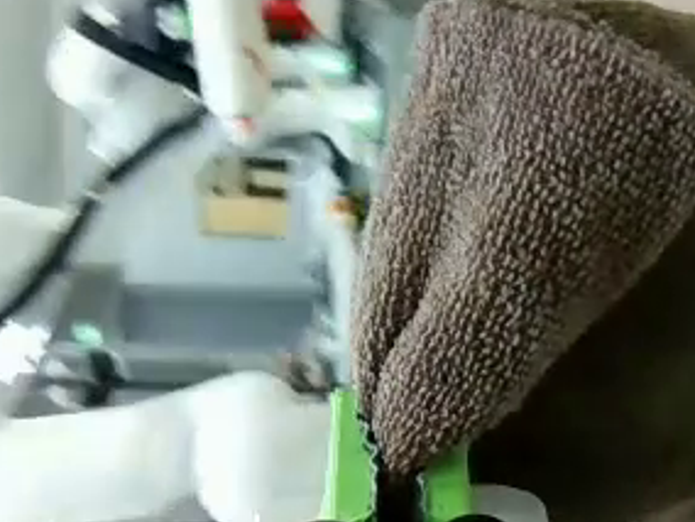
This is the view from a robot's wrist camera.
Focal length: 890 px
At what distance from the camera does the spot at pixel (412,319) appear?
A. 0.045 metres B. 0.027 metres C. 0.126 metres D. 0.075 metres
C
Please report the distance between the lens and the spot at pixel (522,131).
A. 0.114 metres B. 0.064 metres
A
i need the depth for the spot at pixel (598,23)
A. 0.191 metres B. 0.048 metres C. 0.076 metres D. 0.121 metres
D
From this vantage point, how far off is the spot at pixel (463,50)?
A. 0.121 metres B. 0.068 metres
A
